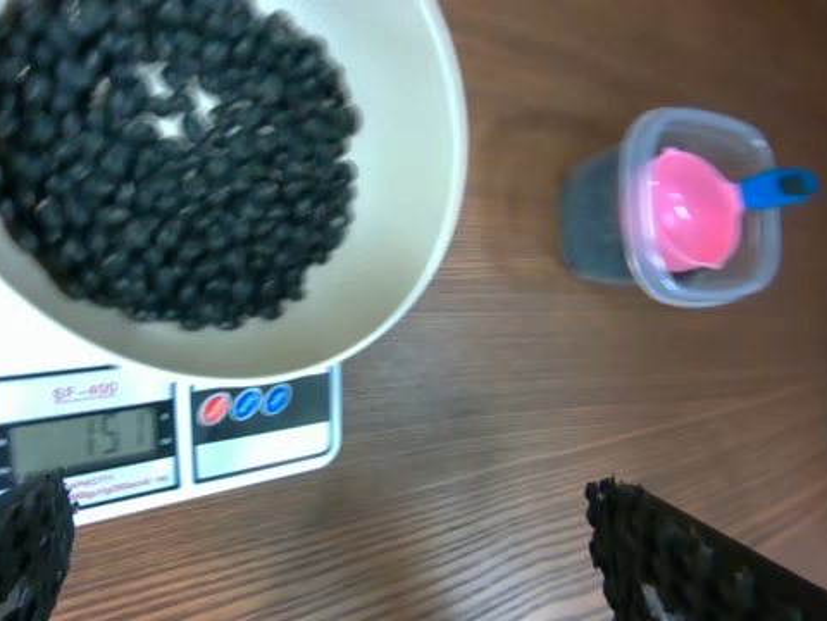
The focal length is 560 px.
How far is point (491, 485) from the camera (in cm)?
34.2
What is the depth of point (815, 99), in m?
0.599
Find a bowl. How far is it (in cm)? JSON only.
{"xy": [390, 45], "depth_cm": 20.8}
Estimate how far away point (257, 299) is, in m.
0.209
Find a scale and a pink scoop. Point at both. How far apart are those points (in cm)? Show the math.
Scale: pixel (161, 440), depth ≈ 22.7 cm
Pink scoop: pixel (693, 195), depth ≈ 34.1 cm
Offset in the image plane ≈ 31.4 cm
Depth offset = 34.1 - 22.7 = 11.4 cm
Total distance = √(offset in the image plane² + depth offset²) = √(31.4² + 11.4²) = 33.4 cm
